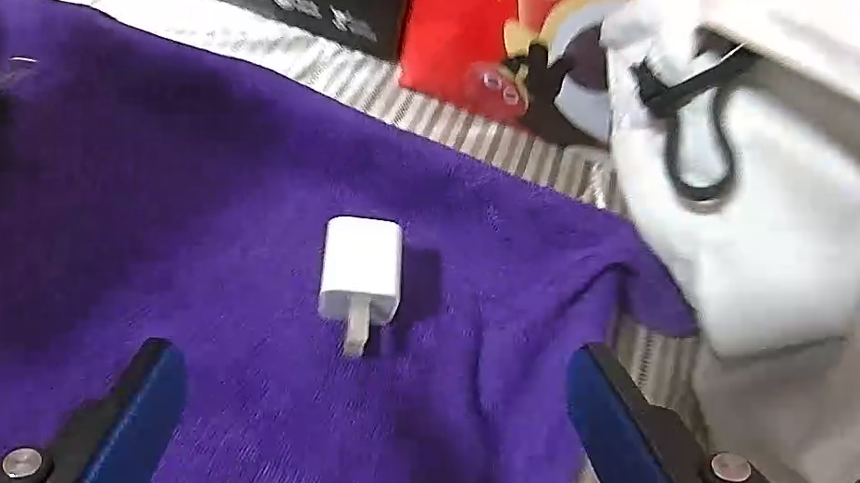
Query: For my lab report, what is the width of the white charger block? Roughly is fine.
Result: 3 cm
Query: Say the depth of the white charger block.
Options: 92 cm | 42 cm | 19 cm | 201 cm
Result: 19 cm
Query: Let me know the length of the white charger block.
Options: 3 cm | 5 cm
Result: 5 cm
